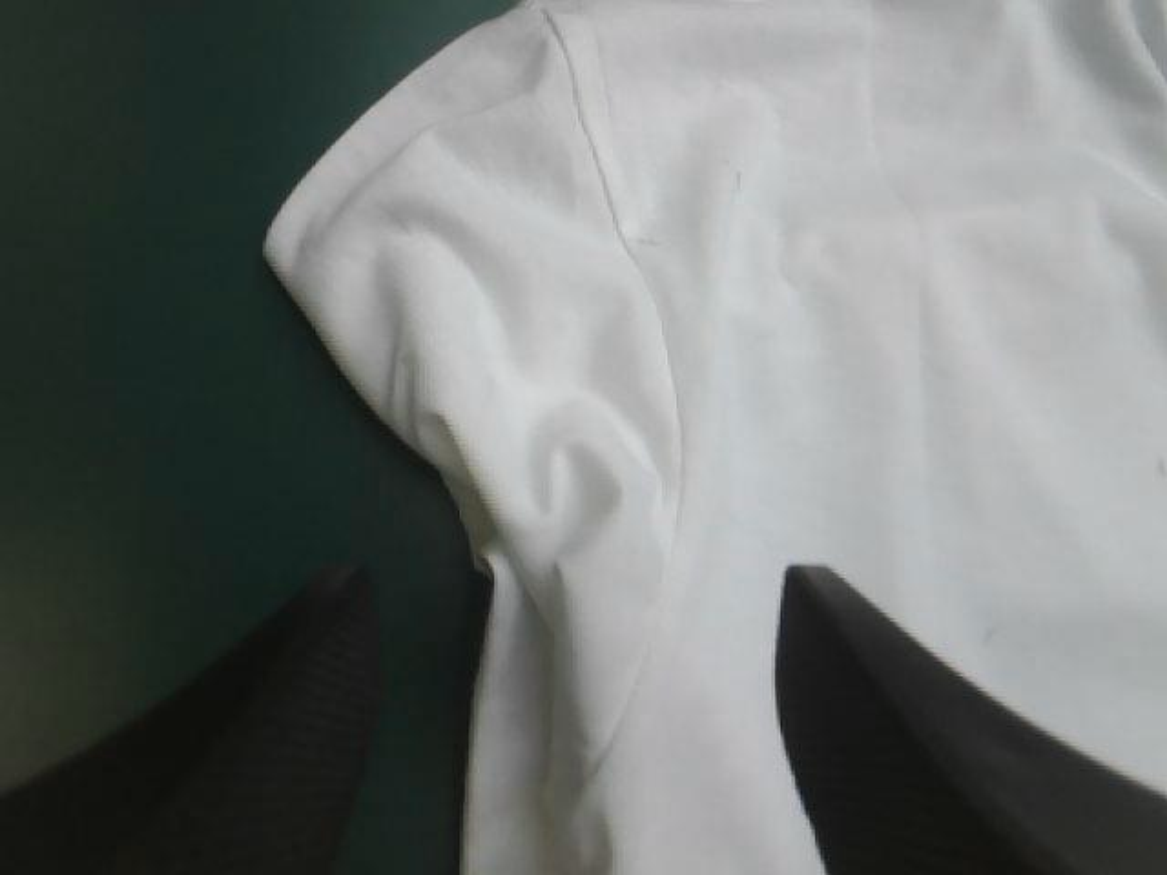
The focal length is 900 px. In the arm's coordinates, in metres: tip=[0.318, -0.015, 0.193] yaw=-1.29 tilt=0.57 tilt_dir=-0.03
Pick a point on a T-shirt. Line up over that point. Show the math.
T-shirt: pixel (726, 292)
Going straight down, the gripper lands at: (512, 601)
Offset right in the image ≈ 0.060 m
Offset up in the image ≈ 0.076 m
Image right, in the arm's axes = (cos(yaw), sin(yaw)) = (cos(-1.29), sin(-1.29)) = (0.277, -0.961)
Image up, in the arm's axes = (-sin(yaw), cos(yaw)) = (0.961, 0.277)
Move = offset right × image right + offset up × image up = 0.060 × (0.277, -0.961) + 0.076 × (0.961, 0.277) = (0.090, -0.037) m
New position = tip + move = (0.318, -0.015) + (0.090, -0.037) = (0.408, -0.052) m
Length of the move = √(0.090² + (-0.037)²) = 0.097 m
Lined up before moving (within 0.02 m)? 0.097 ≥ 0.02, so no
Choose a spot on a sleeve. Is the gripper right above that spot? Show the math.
Sleeve: pixel (451, 254)
Going straight down, the gripper lands at: (512, 601)
Offset right in the image ≈ -0.013 m
Offset up in the image ≈ 0.082 m
Image right, in the arm's axes = (cos(yaw), sin(yaw)) = (cos(-1.29), sin(-1.29)) = (0.277, -0.961)
Image up, in the arm's axes = (-sin(yaw), cos(yaw)) = (0.961, 0.277)
Move = offset right × image right + offset up × image up = -0.013 × (0.277, -0.961) + 0.082 × (0.961, 0.277) = (0.075, 0.035) m
New position = tip + move = (0.318, -0.015) + (0.075, 0.035) = (0.393, 0.020) m
Length of the move = √(0.075² + 0.035²) = 0.083 m
Lined up (within 0.02 m)? 0.083 ≥ 0.02, so no
